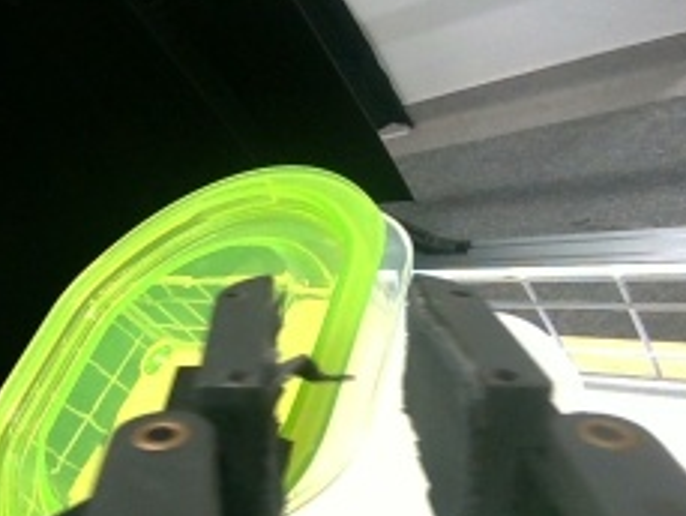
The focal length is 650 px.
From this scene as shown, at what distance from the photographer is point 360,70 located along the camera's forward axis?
6.129 feet

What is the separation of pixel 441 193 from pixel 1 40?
3.488 ft

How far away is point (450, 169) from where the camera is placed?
1760mm

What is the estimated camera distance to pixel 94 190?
1221mm

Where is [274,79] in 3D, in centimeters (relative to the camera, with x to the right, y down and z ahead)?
(-15.0, -37.7, 139.8)

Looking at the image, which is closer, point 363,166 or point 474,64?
point 363,166

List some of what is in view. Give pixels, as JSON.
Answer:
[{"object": "lid", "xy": [166, 355]}]

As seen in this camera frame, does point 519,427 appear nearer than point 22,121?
Yes

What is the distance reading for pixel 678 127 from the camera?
146.5 cm

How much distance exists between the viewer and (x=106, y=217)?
1242 millimetres

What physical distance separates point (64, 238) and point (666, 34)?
1.368 meters

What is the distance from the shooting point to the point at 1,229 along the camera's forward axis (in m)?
1.086

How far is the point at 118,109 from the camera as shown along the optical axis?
49.53 inches

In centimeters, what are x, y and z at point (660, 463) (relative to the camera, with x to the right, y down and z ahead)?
(3.2, 2.1, 6.7)

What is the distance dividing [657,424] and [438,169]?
1.625 meters

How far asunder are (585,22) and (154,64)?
98.7 cm

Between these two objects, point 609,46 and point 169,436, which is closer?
point 169,436

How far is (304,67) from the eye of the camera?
1.357 m
